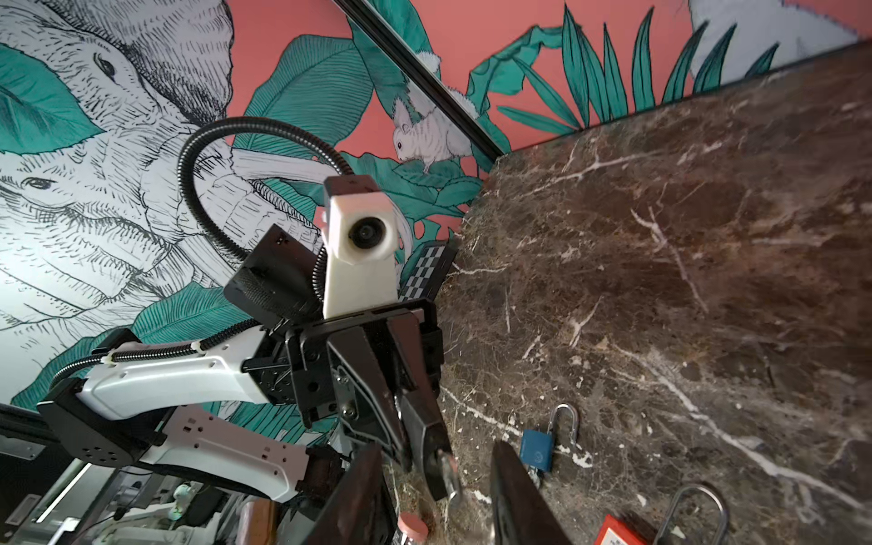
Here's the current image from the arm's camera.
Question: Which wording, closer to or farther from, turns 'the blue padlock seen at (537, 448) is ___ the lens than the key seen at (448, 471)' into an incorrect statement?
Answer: closer to

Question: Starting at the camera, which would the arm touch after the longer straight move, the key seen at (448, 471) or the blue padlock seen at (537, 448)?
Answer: the blue padlock

